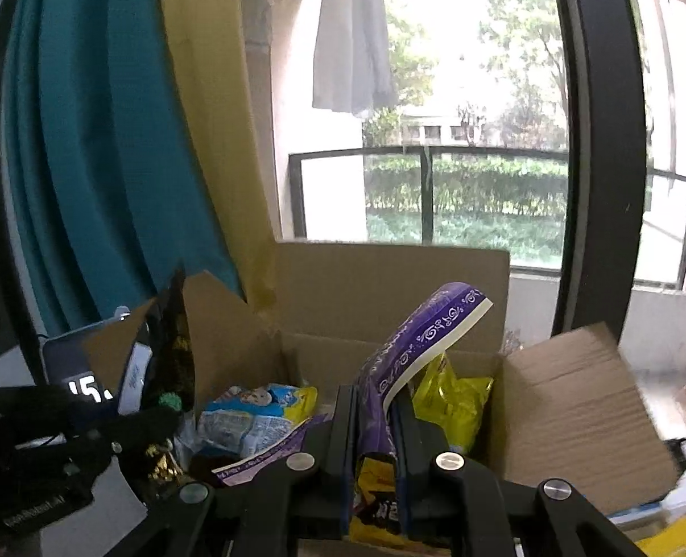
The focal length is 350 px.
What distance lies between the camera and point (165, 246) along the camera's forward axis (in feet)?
1.285

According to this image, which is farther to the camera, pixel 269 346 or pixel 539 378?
pixel 269 346

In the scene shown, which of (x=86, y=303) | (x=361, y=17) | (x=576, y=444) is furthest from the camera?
(x=361, y=17)

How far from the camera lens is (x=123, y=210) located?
1.298ft

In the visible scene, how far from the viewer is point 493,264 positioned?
32.5cm

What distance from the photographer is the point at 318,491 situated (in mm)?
69

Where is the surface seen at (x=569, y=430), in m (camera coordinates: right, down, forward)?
(0.156, 0.105, 0.189)

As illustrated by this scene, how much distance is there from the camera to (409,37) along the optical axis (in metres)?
1.313

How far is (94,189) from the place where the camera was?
373 mm

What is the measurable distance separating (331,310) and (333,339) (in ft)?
0.116

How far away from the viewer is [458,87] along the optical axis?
57.46 inches

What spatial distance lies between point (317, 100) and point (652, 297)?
1877 mm

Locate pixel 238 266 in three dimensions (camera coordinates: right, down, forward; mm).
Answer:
(-126, -15, 412)

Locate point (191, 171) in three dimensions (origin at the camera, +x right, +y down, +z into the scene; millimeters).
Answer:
(-166, -118, 346)

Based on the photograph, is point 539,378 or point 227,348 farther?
point 227,348

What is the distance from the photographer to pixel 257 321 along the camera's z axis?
42.2 centimetres

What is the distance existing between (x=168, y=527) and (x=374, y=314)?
341mm

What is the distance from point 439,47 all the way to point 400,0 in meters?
0.294

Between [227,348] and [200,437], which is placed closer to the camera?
[200,437]

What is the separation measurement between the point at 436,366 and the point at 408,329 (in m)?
0.191

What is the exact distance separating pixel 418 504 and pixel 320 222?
78.62 inches

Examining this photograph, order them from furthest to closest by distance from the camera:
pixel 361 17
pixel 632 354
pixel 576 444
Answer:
pixel 632 354
pixel 361 17
pixel 576 444

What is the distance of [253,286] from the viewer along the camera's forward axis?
418 millimetres
